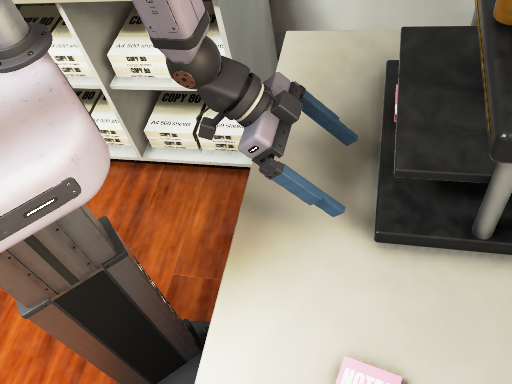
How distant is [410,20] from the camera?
6.015 feet

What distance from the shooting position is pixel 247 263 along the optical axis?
0.755 metres

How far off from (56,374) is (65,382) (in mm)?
47

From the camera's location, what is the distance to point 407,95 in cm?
73.1

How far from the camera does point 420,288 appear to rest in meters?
0.688

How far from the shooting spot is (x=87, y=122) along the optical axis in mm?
503

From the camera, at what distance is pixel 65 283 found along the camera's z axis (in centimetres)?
89.5

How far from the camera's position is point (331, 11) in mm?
1869

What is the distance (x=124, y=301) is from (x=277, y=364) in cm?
48.4

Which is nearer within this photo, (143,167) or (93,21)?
(93,21)

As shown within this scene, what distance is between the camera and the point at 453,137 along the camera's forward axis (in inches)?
26.40

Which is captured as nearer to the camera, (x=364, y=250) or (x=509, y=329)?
(x=509, y=329)

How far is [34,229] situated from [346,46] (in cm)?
76.0

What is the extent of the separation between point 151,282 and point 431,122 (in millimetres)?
713

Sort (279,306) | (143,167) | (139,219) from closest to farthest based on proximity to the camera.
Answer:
(279,306), (139,219), (143,167)

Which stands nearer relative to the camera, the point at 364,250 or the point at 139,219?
the point at 364,250

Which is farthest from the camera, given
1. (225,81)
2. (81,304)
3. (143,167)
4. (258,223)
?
(143,167)

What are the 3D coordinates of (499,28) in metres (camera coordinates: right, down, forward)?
(0.311, -0.209, 0.615)

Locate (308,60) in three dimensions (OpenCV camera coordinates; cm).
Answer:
(11.1, -27.8, 101.8)

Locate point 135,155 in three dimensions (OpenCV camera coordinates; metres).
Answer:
(-0.501, -0.152, 2.000)

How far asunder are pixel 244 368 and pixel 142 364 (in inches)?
27.02

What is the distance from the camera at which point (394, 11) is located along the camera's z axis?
5.958 feet

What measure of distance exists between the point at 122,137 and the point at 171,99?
0.848 ft
